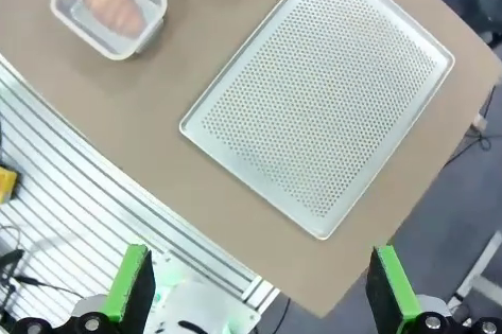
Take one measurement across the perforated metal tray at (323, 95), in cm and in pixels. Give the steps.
True size: about 30.9 cm
Edges: (249, 36), (392, 151)
Apparent size = sqrt((392 - 249)^2 + (151 - 36)^2) = 184 px
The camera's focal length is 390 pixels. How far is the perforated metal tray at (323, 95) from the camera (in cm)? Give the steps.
Depth = focal length * true size / apparent size = 390 * 30.9 / 184 = 65.5 cm
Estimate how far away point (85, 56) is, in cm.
61.4
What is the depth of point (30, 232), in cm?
74.8
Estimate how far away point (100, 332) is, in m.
0.086
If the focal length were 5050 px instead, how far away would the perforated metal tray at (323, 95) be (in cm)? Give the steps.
Depth = focal length * true size / apparent size = 5050 * 30.9 / 184 = 848.1 cm
